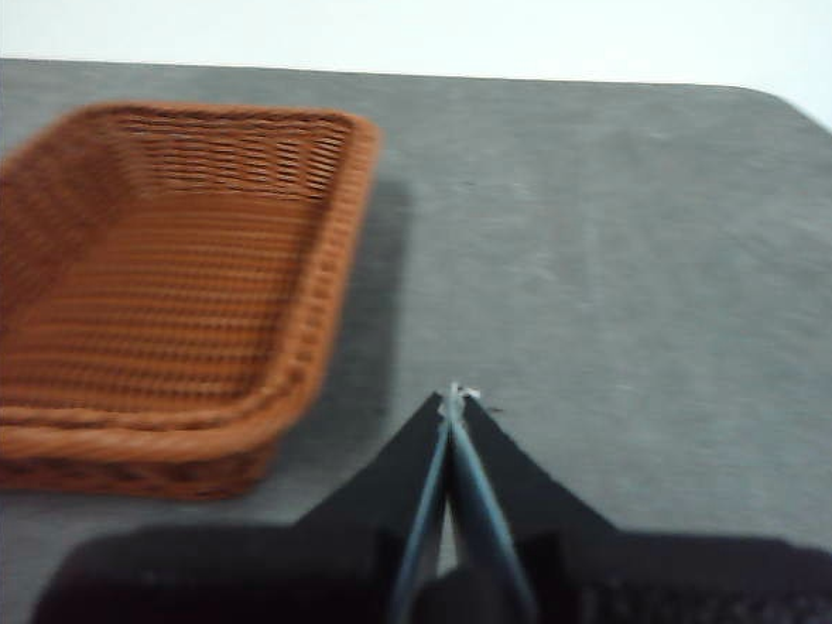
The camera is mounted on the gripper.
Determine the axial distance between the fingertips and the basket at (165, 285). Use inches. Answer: approximately 7.9 inches
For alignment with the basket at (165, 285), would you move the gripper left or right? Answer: left
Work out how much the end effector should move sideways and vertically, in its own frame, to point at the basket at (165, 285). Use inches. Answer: 6.1 inches to the left; 2.0 inches down
